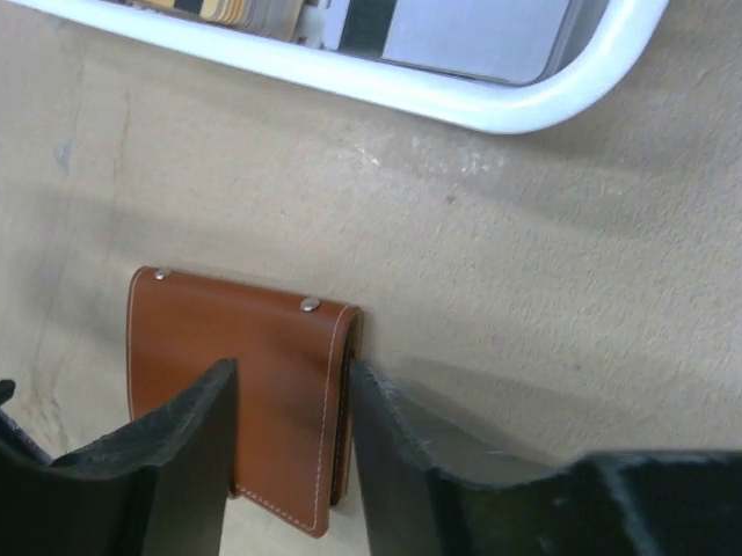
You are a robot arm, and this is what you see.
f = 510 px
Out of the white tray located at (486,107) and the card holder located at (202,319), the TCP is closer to the card holder.
